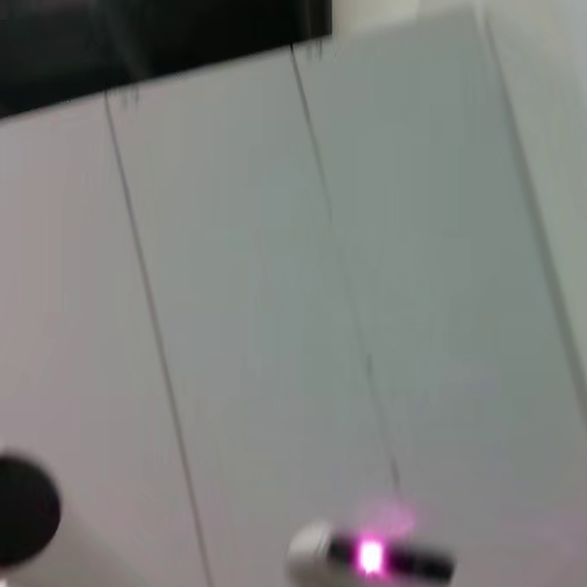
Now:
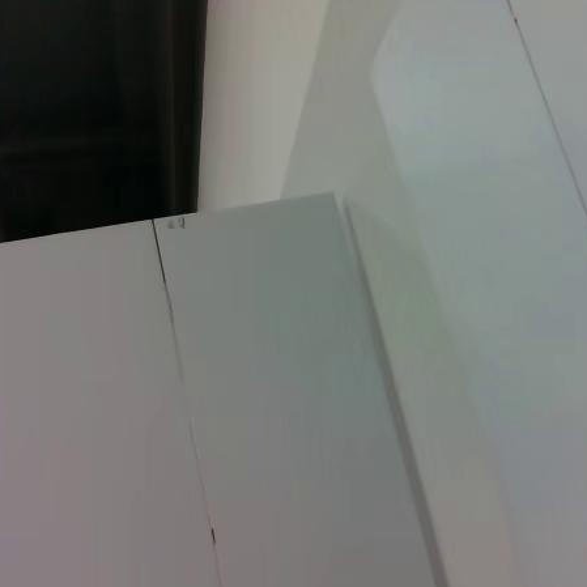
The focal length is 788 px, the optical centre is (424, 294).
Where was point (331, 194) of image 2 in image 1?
[471, 3]
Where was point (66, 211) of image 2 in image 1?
[211, 49]
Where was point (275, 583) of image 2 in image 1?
[434, 399]
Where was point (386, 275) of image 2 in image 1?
[533, 93]
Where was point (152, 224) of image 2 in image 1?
[291, 54]
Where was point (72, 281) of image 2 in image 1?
[225, 118]
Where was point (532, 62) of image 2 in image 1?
out of view
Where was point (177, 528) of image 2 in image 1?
[342, 350]
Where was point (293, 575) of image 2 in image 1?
[451, 393]
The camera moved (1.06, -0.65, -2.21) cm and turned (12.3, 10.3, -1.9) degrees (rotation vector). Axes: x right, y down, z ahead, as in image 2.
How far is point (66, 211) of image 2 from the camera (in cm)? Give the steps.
Same point in image 1: (211, 49)
Lens distortion: small
Without the rotation = (211, 49) rotated by (-12.3, -10.3, 1.9) degrees = (68, 207)
Parallax in y = 207 − 211 = -4 px, too small to triangulate
Estimated depth ≈ 427.5 cm
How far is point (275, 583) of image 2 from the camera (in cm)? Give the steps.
Same point in image 1: (434, 399)
Lens distortion: small
Without the rotation = (434, 399) rotated by (-12.3, -10.3, 1.9) degrees = (280, 580)
Parallax in x = 280 − 275 = 5 px, too small to triangulate
Estimated depth ≈ 137.1 cm
